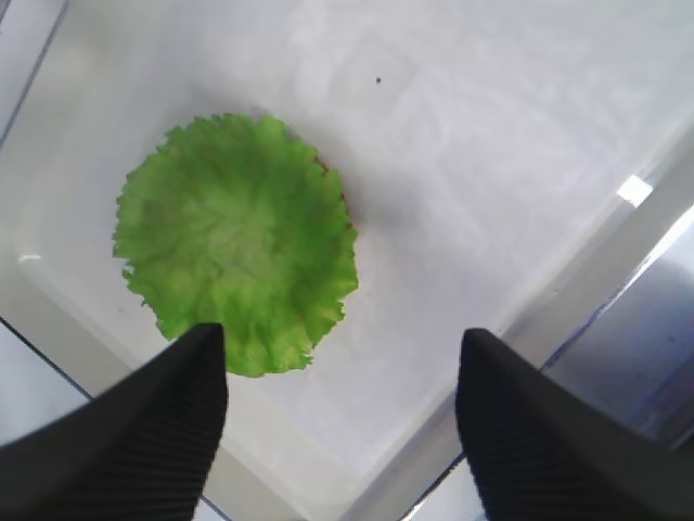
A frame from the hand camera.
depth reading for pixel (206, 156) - 23.8 centimeters
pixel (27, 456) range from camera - 6.5 centimeters
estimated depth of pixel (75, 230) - 28.1 centimeters
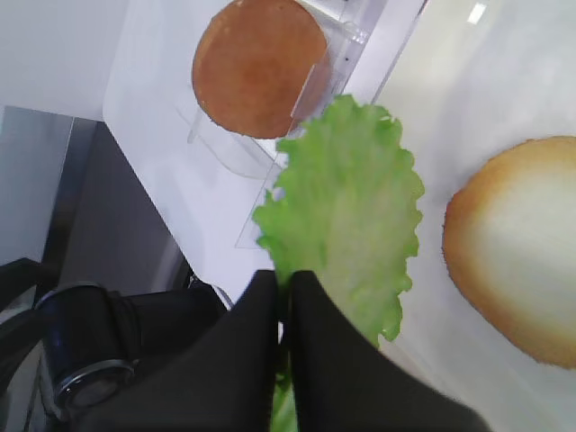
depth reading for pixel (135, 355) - 38.3 centimeters
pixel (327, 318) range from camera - 9.0 centimeters
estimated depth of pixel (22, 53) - 61.0 centimeters
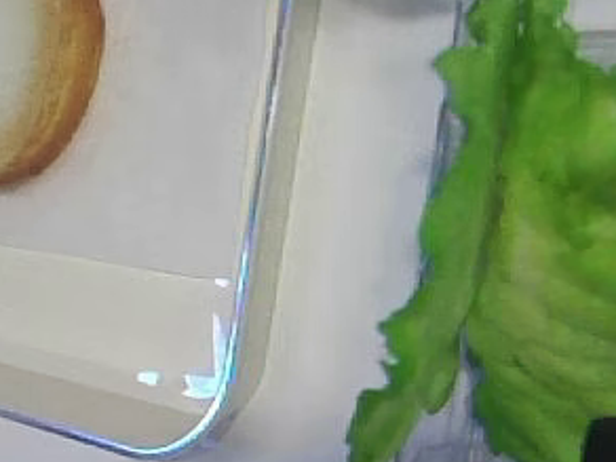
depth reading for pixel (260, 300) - 27.8 centimeters
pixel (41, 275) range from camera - 33.1 centimeters
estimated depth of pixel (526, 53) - 15.4 centimeters
